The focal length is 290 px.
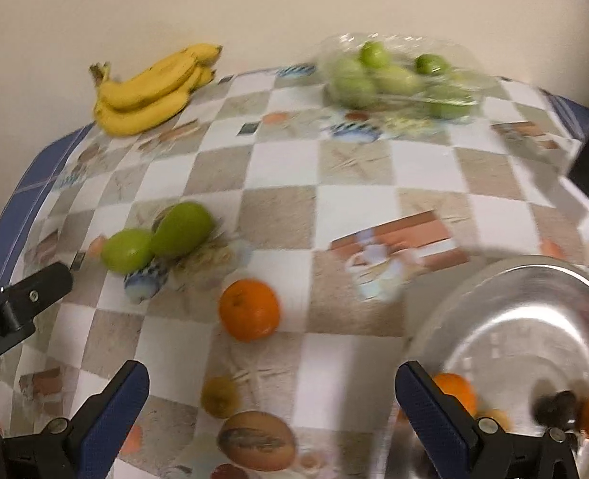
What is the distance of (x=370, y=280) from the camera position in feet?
0.630

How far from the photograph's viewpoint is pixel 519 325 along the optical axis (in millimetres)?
152

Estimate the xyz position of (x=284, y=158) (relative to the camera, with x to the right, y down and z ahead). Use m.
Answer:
(-0.008, -0.075, 0.266)

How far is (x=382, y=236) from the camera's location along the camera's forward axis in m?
0.207

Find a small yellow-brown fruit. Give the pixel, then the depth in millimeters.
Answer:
(219, 396), 155 millimeters

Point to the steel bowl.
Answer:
(524, 295)

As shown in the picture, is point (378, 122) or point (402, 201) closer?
point (402, 201)

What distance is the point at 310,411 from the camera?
154mm

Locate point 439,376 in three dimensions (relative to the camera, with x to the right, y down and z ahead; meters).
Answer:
(0.082, 0.072, 0.134)

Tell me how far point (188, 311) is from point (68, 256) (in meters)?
0.197

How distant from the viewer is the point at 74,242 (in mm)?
276

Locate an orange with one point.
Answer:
[249,310]

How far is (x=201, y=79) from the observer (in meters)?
0.385

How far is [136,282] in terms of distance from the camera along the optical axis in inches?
8.95

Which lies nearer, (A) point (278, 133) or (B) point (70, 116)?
(A) point (278, 133)

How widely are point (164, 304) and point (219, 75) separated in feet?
1.209

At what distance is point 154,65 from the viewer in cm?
34.9

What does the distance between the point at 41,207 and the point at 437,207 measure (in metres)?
0.545

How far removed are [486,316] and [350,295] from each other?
0.095 m

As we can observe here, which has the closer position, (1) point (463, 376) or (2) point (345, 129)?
(1) point (463, 376)
